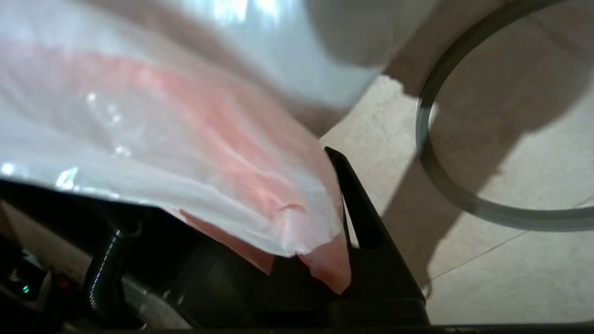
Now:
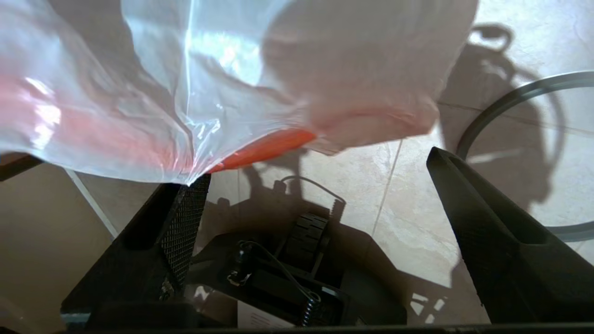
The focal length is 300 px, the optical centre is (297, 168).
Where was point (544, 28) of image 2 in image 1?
out of view
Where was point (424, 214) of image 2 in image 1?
[356, 149]
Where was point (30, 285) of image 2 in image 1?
out of view
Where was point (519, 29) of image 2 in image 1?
out of view
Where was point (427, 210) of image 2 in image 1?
[362, 145]
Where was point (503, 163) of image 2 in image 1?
[491, 103]
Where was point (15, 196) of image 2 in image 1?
out of view
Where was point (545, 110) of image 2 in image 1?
out of view
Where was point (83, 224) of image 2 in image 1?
out of view
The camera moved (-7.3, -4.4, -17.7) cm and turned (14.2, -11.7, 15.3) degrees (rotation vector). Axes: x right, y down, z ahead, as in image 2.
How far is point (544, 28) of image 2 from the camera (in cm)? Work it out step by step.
Match in image 1: out of view, so can't triangulate
Depth: about 34.4 cm
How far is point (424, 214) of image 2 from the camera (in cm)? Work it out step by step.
Match in image 1: (356, 149)
Lens distortion: small
With the camera's turn undone = (356, 149) rotated by (-14.2, 11.7, -15.3) degrees = (426, 200)
Parallax in y = 200 - 214 = -14 px
Pixels from centre = 200 - 168 = 32 px
Depth = (focal length * move down - pixels from centre * move ahead) / parallax = (300 * (-4.4) - 32 * (-17.7)) / (-14) = (-1320 - (-566.4)) / (-14) = -753.6 / (-14) = 53.8 cm
